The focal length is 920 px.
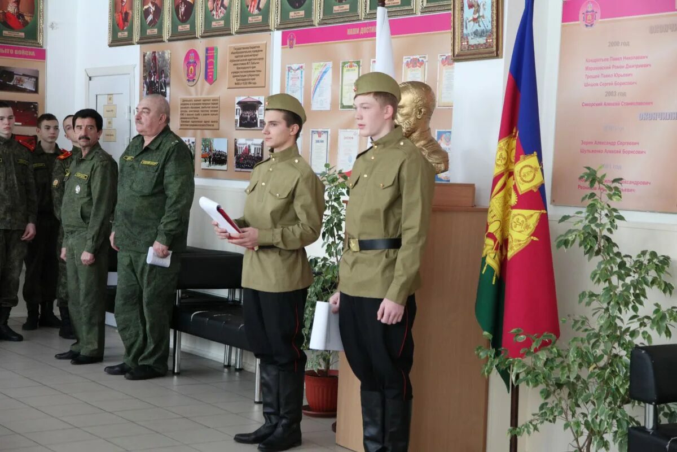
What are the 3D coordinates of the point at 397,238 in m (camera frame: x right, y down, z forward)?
(0.24, 0.05, 3.76)

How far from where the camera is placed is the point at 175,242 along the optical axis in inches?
228

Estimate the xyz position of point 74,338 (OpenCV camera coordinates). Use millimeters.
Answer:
(-2093, 893, 7270)

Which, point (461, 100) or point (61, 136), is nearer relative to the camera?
point (461, 100)

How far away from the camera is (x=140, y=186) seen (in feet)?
18.9

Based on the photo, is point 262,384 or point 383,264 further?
point 262,384

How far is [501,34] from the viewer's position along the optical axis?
4.27m

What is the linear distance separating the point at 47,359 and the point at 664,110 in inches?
179

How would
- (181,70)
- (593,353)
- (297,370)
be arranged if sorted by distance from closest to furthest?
1. (593,353)
2. (297,370)
3. (181,70)

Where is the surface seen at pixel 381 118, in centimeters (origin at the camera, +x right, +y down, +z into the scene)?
(18, -44, 381)

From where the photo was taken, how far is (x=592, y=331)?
3627 mm

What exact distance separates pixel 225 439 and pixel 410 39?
8.01ft

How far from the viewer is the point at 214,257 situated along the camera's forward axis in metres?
6.14

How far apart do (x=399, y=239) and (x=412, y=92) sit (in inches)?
34.1

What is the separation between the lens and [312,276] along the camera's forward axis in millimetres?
4508

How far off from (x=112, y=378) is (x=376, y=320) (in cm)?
275

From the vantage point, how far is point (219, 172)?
684 cm

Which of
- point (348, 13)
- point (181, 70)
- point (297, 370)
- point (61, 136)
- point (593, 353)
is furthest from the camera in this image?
point (61, 136)

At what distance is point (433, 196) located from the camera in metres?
3.89

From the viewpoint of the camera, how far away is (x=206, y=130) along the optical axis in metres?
6.94

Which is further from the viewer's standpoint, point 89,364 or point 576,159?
point 89,364

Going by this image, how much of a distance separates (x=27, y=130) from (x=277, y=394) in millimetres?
4866

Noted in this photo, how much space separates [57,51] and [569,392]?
6289 millimetres
